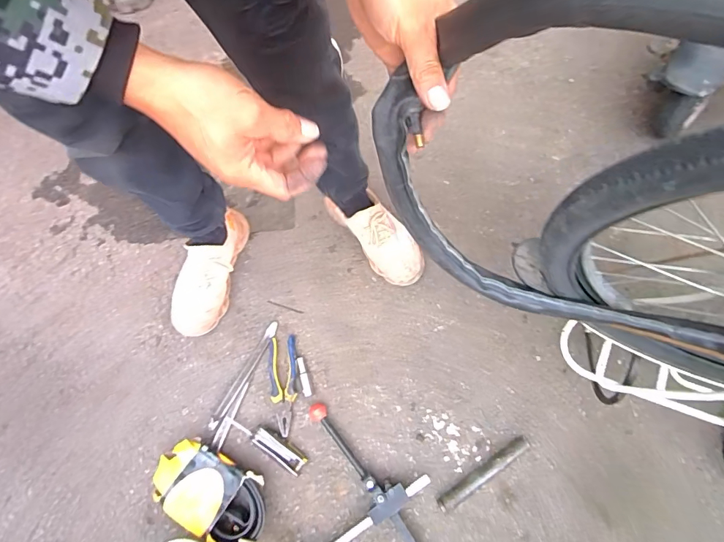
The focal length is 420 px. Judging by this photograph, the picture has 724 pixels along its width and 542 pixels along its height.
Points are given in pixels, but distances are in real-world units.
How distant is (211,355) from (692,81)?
109.9 cm

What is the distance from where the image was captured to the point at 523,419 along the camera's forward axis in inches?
31.57

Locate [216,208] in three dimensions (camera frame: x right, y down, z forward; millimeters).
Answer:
(-270, -116, 777)

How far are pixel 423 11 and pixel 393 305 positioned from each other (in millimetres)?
647

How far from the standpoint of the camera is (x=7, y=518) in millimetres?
745

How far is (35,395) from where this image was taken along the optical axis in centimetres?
83.0

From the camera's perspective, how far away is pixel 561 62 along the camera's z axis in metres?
1.138

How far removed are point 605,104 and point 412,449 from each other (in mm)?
1007

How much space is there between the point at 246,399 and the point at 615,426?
2.331 feet

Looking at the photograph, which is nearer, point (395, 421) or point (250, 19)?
point (250, 19)

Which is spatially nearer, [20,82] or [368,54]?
[20,82]

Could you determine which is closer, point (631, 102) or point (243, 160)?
point (243, 160)

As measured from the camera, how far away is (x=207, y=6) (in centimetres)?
46.4

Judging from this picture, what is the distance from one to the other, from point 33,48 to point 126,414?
0.749 meters

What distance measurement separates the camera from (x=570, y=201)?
14.80 inches

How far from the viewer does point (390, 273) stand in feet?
2.900

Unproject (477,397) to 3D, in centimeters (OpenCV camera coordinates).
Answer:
(22.7, 24.9, 81.9)

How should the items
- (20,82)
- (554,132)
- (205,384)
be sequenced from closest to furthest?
1. (20,82)
2. (205,384)
3. (554,132)

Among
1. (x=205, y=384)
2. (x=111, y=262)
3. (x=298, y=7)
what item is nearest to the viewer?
(x=298, y=7)

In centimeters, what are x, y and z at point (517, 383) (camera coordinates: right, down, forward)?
(30.9, 22.5, 83.0)

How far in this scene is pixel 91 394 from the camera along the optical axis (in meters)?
0.833

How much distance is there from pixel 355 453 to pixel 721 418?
563 millimetres

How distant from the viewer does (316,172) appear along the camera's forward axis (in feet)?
1.234
